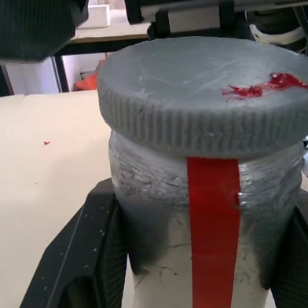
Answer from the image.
Give the depth of pixel column 249, row 123 relative to the camera. Tell me briefly. Maybe 0.053 m.
When you look at this picture and think about how far things are from the camera, which would you say is nearer, pixel column 92, row 193 or the grey lid near column 210, row 93? Answer in a sentence. The grey lid near column 210, row 93 is closer.
Give me the depth of pixel column 141, row 112. Tell me briefly. 0.056 m from the camera.
Give me the difference in range between pixel column 229, row 6 and pixel column 187, row 214, the first being farther. Answer in a sentence. Pixel column 229, row 6 is 0.039 m farther back.
